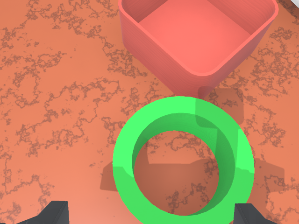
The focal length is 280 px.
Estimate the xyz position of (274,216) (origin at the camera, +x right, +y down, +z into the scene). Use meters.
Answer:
(0.106, 0.089, 0.241)

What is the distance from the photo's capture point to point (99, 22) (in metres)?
0.31

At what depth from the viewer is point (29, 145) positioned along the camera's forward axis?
25.9 centimetres

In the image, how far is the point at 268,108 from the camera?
276 mm

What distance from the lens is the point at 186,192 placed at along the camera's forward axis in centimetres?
24.7

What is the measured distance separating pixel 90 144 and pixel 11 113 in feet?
0.27

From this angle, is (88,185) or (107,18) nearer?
(88,185)

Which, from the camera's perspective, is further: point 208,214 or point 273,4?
point 273,4

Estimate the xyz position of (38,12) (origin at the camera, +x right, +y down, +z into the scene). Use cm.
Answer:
(-12.3, -11.0, 31.2)

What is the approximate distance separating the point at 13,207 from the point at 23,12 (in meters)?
0.20

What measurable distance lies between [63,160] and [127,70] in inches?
4.21

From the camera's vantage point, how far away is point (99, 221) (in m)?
0.24

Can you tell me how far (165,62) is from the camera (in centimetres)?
24.7

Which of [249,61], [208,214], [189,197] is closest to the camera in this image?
[208,214]

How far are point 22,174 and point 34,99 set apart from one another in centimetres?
7.1

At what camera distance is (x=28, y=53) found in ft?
0.96

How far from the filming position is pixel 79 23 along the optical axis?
307 millimetres
